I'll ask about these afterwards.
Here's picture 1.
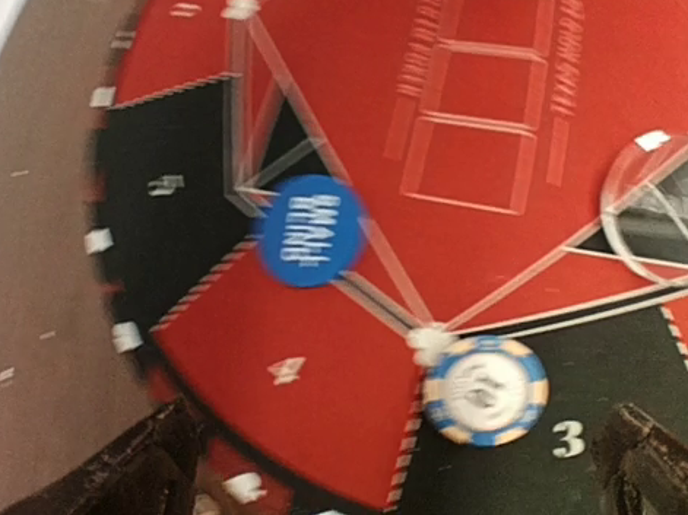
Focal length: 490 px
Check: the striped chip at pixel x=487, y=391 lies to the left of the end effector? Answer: no
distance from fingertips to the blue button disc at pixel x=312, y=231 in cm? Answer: 11.9cm
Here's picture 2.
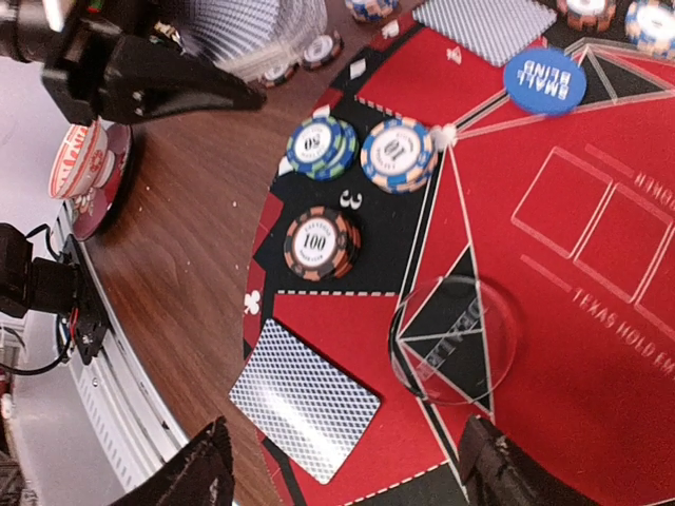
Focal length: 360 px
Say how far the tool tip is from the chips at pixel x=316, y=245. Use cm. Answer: 11.7cm
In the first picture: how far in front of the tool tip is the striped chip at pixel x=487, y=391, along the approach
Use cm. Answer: 5.1cm
